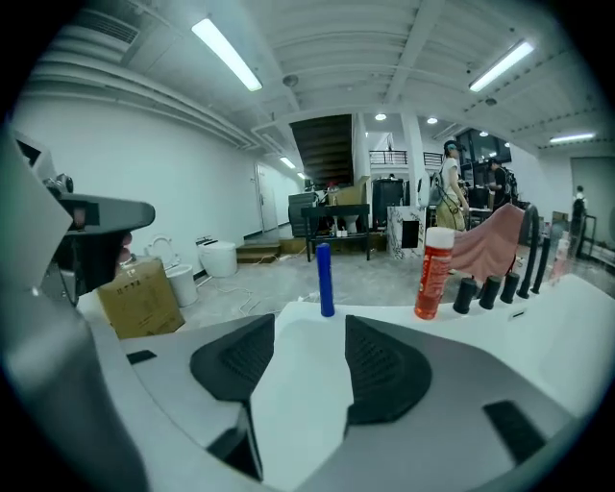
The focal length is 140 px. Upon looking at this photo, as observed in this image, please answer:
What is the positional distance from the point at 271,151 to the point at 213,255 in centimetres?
355.2

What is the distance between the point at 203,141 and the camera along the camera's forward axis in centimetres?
196.9

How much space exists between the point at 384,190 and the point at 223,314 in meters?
3.098

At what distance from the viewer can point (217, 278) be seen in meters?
2.013

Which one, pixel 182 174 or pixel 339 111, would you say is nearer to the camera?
pixel 182 174

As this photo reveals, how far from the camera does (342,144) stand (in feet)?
10.353

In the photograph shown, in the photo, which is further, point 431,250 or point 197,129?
point 197,129

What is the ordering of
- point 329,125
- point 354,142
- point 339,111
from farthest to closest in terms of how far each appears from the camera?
point 354,142 > point 329,125 > point 339,111

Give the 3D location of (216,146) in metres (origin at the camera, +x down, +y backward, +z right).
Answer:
(-1.951, -2.314, -1.871)

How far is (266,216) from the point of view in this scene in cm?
446.5

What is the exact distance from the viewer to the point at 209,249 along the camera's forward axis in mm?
1926

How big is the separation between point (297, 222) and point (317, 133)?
7.067 feet

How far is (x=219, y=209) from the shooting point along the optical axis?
2.549 m

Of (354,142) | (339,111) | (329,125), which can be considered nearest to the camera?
(339,111)

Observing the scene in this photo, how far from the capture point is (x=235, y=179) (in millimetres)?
3002

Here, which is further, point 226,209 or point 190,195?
point 226,209

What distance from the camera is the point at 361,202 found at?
8.216ft

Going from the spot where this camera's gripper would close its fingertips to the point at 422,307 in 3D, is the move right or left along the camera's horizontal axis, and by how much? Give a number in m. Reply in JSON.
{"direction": "right", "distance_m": 0.270}

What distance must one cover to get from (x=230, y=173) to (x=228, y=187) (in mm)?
350

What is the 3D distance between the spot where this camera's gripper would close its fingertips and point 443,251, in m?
0.309

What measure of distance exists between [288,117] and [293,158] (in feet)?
7.623

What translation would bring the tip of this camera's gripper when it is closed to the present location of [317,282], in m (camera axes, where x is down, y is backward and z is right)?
(0.430, -1.619, 0.104)

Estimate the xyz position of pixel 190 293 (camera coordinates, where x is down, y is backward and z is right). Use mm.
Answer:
(578, -1344, -1362)

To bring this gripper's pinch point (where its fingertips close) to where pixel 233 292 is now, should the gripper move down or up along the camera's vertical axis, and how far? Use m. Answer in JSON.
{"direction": "down", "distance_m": 0.552}

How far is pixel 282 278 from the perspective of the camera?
1.909 meters

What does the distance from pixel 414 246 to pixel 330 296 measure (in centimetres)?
233.0

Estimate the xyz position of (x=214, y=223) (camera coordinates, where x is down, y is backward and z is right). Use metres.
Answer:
(-0.372, -2.431, -1.776)
